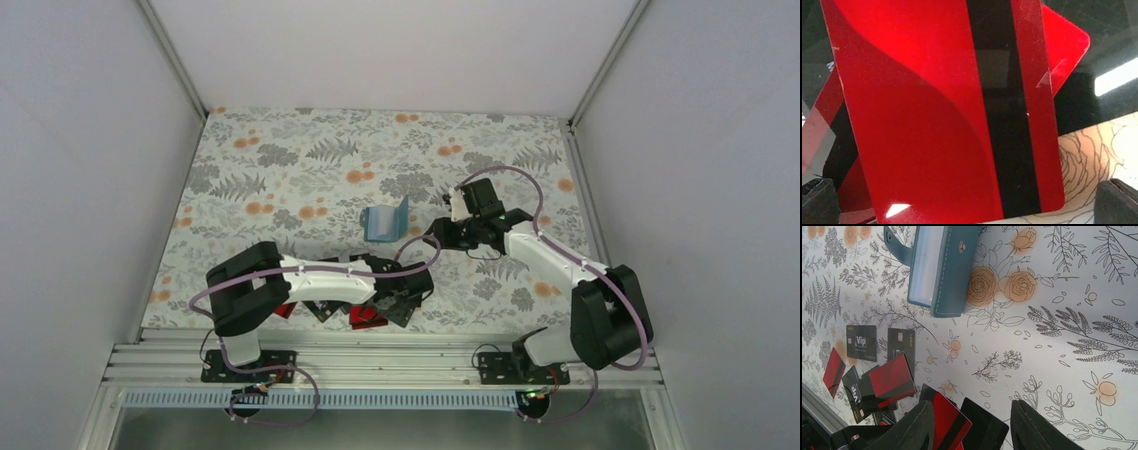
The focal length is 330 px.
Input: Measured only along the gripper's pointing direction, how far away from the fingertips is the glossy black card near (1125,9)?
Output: 1.2 centimeters
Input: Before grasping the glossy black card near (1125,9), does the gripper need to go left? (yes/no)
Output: No
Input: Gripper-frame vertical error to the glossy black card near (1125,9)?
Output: Up: 5.2 centimeters
